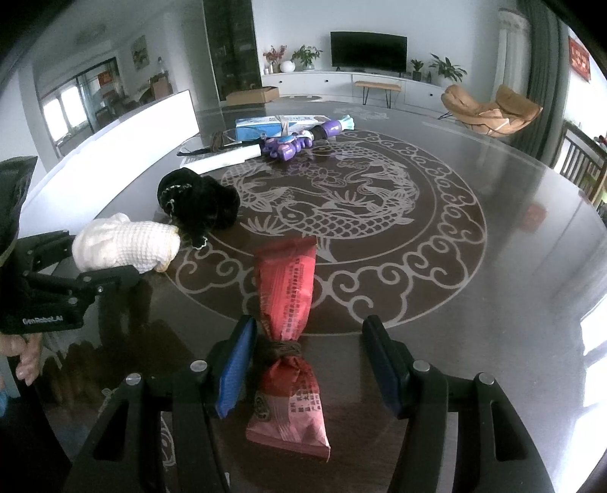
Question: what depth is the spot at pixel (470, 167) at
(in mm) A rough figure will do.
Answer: The camera is 256 mm from the spot at pixel (470, 167).

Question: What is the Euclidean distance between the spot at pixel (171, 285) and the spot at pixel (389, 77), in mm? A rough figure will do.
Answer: The distance is about 2755 mm.

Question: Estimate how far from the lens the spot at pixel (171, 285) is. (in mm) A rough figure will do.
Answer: The spot at pixel (171, 285) sits about 162 mm away.

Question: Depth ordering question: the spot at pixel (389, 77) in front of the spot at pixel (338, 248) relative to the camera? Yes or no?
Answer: No.

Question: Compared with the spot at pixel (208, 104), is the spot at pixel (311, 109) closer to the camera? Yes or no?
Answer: Yes.

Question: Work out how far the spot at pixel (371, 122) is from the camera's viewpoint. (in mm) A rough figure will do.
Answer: 364 mm or so.

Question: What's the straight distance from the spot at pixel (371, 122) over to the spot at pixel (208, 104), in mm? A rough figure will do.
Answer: Best guess: 3737 mm.

